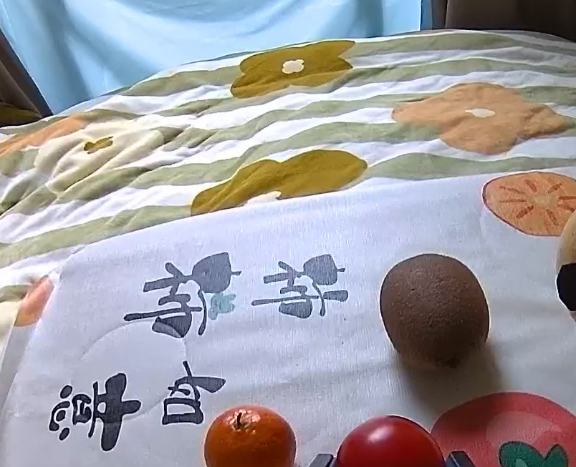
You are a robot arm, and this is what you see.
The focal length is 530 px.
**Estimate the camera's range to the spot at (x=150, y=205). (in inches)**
About 31.7 inches.

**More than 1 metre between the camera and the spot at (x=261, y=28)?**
Yes.

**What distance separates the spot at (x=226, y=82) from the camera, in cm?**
Roughly 116.3 centimetres from the viewpoint.

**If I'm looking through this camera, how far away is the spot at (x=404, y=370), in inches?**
The camera is 9.2 inches from the spot at (x=404, y=370).

